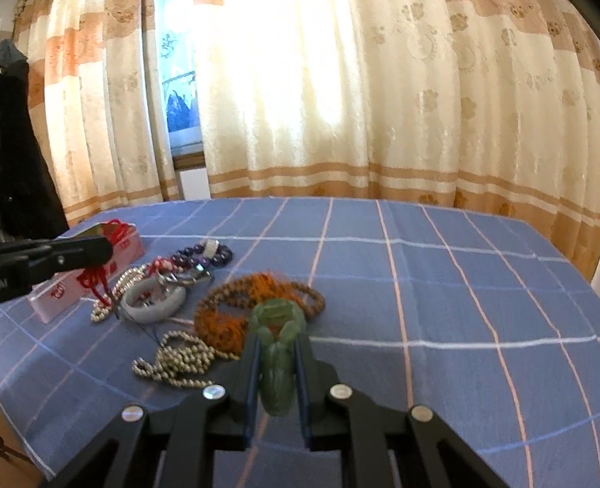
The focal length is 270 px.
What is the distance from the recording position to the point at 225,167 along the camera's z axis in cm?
89.5

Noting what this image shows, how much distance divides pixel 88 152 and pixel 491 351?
1.400 metres

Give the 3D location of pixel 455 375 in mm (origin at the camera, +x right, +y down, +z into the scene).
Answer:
(116, 90, 154)

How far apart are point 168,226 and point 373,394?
1.489ft

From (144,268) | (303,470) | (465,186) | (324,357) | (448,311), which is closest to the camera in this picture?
(303,470)

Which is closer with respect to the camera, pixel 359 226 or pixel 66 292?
pixel 66 292

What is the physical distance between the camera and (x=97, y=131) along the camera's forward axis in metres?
0.849

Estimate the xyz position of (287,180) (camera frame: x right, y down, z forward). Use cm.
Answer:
(-3.7, -20.9, 86.1)

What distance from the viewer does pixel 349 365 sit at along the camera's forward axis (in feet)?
0.571

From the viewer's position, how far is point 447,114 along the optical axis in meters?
0.666

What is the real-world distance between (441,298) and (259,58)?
83.2cm

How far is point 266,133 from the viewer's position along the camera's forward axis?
0.804 m

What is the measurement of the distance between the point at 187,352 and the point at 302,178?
737 mm

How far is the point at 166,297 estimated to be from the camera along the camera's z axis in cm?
23.7

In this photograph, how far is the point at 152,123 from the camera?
0.832 meters

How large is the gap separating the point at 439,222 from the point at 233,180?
0.718m

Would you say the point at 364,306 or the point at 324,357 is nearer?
the point at 324,357

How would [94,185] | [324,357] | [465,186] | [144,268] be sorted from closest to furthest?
[324,357] < [144,268] < [465,186] < [94,185]

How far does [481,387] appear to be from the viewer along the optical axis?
5.47 inches

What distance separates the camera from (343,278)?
0.915 ft

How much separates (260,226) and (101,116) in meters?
1.040

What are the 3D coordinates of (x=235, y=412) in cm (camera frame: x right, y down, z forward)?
(-1.7, 4.6, 6.1)
